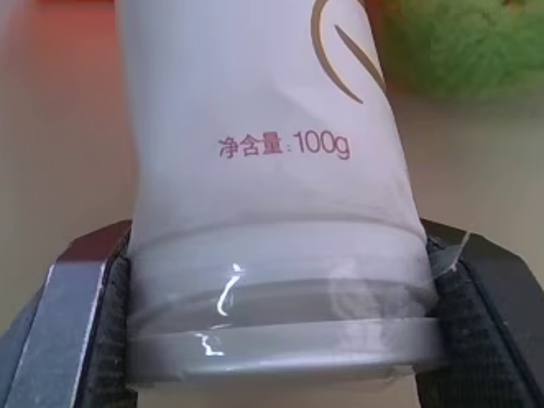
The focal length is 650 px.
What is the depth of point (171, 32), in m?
0.10
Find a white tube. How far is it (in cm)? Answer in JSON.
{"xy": [276, 247], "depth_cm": 7.5}
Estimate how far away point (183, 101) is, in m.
0.09
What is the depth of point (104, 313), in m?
0.07
